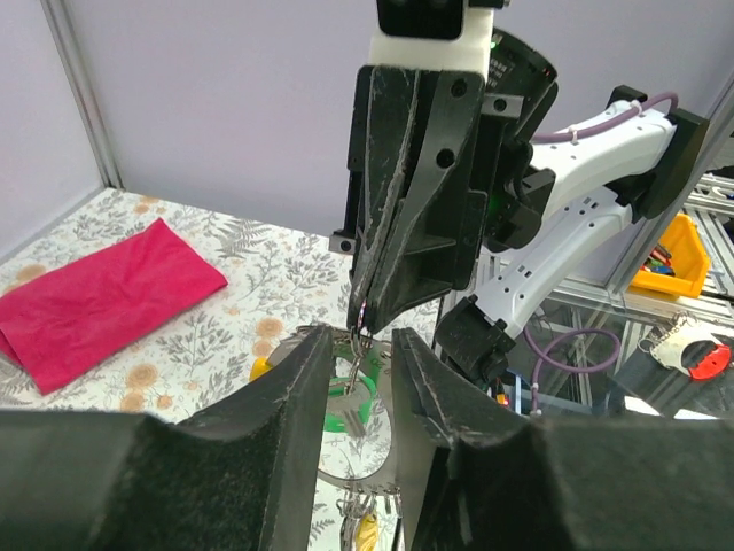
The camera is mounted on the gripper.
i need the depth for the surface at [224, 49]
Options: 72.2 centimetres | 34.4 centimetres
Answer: 72.2 centimetres
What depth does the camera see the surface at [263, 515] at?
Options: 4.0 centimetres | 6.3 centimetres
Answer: 6.3 centimetres
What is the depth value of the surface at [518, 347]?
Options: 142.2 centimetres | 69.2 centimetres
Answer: 69.2 centimetres
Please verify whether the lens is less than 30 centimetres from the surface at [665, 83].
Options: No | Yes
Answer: No
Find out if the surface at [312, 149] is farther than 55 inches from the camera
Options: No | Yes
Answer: No
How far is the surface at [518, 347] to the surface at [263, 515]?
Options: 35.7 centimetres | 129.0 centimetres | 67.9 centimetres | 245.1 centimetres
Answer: 67.9 centimetres
